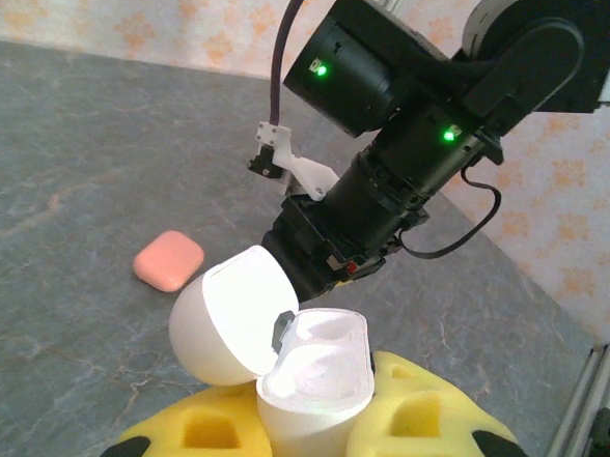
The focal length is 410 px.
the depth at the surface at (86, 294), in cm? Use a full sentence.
The estimated depth of the surface at (86, 294) from the camera is 30.5 cm.
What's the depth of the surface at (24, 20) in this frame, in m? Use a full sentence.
The distance between the lens and the surface at (24, 20) is 0.495 m.
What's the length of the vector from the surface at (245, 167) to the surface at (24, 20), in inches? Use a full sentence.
The distance from the surface at (245, 167) to the surface at (24, 20) is 12.5 in.
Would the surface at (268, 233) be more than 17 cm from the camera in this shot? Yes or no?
Yes.
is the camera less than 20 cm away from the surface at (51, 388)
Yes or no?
No.
